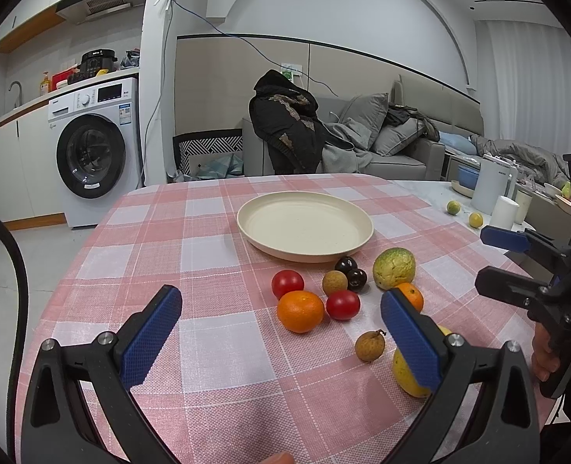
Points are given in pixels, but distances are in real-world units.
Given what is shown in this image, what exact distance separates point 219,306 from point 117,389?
0.18 meters

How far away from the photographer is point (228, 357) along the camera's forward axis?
0.17m

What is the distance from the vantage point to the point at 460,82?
78.82 inches

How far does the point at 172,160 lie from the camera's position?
4.563 feet

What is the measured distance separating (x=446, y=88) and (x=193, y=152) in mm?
2767

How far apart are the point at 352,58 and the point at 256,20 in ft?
2.84

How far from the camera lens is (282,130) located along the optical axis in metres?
0.96

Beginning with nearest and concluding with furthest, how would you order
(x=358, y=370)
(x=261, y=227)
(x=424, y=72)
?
1. (x=358, y=370)
2. (x=261, y=227)
3. (x=424, y=72)

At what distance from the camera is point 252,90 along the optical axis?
4.941 ft

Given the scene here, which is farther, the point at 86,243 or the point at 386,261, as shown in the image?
the point at 86,243

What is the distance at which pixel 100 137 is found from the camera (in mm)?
998

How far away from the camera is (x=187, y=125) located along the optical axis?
1.49 meters

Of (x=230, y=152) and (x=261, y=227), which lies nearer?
(x=261, y=227)

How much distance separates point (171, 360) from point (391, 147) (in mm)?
1629

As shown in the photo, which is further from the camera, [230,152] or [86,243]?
[230,152]

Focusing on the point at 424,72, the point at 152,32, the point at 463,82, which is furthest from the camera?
the point at 463,82

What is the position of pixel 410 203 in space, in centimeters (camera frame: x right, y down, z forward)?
(27.9, -6.0, 48.0)

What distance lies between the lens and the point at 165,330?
8.7 centimetres

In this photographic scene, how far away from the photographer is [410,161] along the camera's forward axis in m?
1.39

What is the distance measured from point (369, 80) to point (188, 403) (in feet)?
7.44

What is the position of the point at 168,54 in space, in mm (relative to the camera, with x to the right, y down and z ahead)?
(-675, -1017, 965)

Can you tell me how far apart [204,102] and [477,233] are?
1732 millimetres

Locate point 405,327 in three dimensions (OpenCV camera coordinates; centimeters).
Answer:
(4.9, 4.0, 8.4)
